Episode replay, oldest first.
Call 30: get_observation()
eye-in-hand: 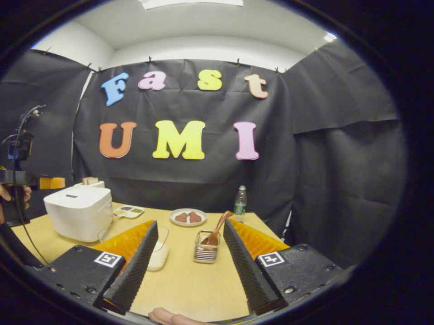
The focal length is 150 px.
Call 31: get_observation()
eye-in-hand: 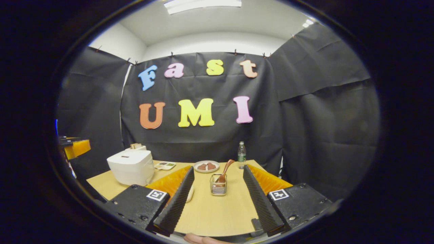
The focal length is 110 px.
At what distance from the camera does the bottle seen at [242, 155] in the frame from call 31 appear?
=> ~74.2cm
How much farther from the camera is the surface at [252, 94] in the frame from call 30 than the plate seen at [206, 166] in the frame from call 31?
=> 24.8cm
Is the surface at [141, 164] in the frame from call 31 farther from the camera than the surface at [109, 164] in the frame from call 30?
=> no
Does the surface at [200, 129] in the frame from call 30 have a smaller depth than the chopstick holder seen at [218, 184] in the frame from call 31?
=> no
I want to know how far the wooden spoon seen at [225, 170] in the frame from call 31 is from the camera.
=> ~49.3cm
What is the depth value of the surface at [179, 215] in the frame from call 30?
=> ~72.6cm
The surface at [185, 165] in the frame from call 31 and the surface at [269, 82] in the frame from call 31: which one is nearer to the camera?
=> the surface at [185, 165] in the frame from call 31
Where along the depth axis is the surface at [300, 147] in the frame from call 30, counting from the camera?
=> ~100.5cm
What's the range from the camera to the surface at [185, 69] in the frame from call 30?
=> ~95.1cm
